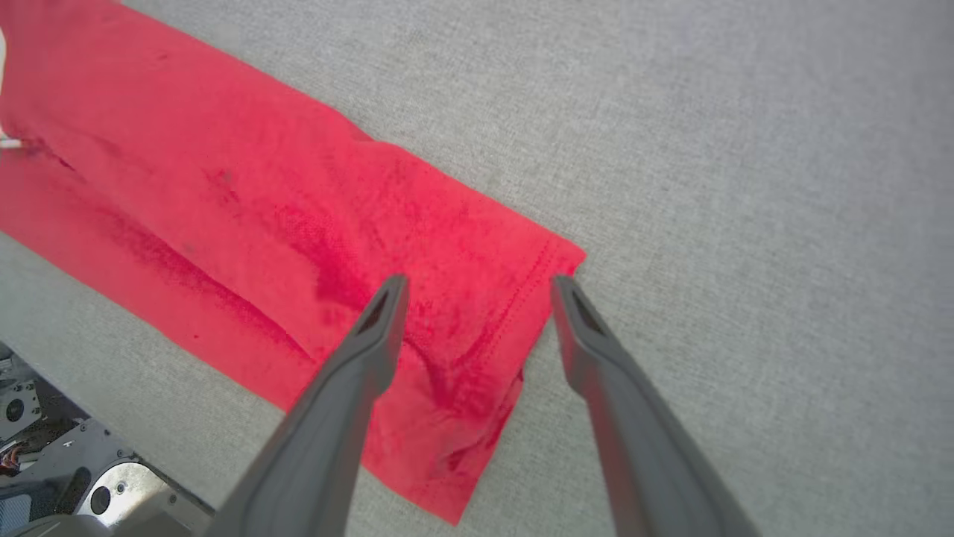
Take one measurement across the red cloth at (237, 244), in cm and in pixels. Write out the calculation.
Physical span ~ 13.4 cm
Endpoints: (181, 346), (318, 102)
Span in the image = sqrt((318 - 181)**2 + (346 - 102)**2) = 280 px
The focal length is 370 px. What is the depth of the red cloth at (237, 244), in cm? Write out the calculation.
Distance from the camera = focal length * physical span / span in the image = 370 * 13.4 / 280 = 17.7 cm
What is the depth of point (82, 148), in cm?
18.2
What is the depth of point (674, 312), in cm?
16.2
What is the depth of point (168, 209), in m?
0.17
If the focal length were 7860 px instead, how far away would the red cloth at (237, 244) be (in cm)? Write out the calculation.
Distance from the camera = focal length * physical span / span in the image = 7860 * 13.4 / 280 = 376.2 cm
